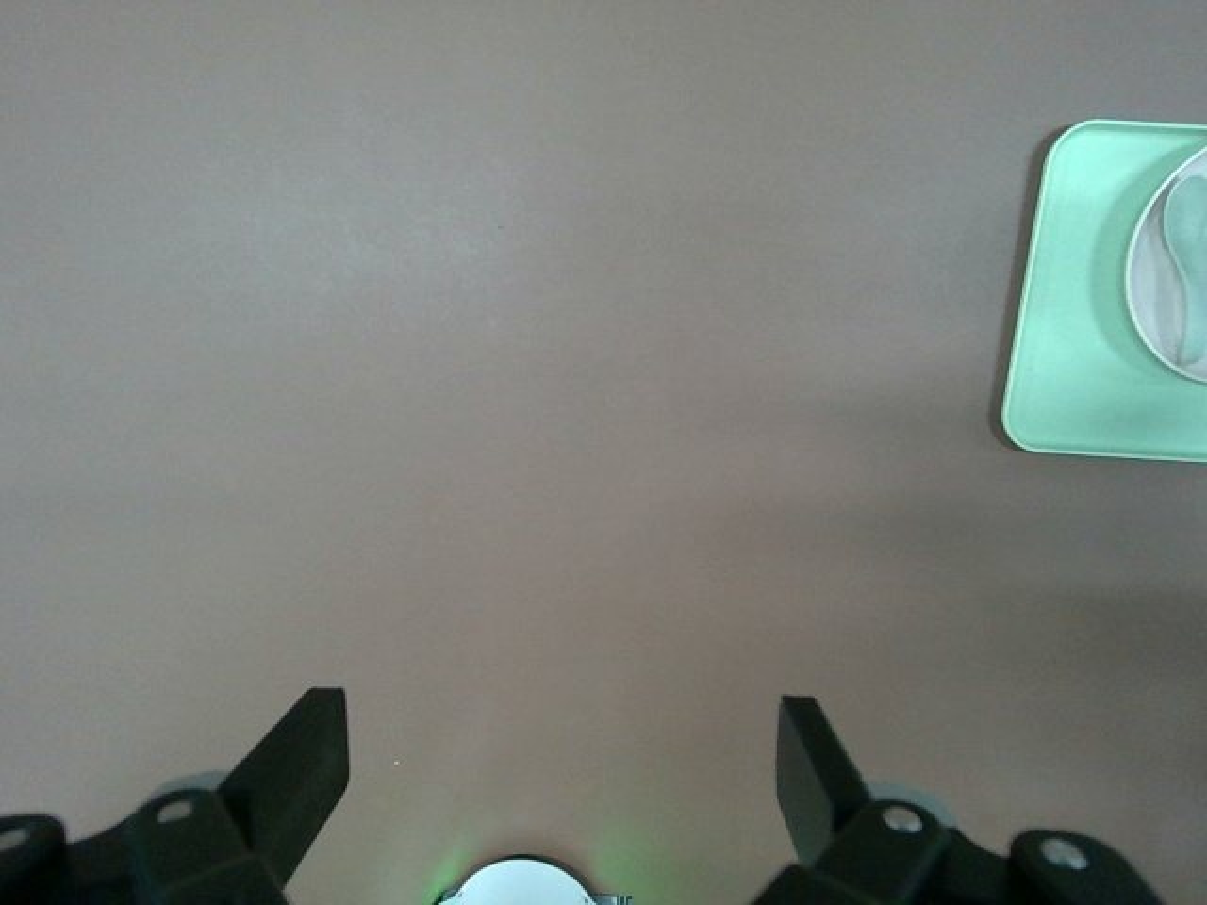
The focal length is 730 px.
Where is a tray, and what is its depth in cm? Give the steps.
Position in the image: (1087, 387)
Endpoints: (1103, 454), (1121, 121)
Size in pixels = sqrt((1121 - 1103)^2 + (454 - 121)^2) = 333 px
Physical size: about 26.5 cm
Distance from the camera = focal length * physical size / size in pixels = 730 * 26.5 / 333 = 58.1 cm
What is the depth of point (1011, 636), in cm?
66.0
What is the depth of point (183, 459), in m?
0.652
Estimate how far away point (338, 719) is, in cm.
14.9
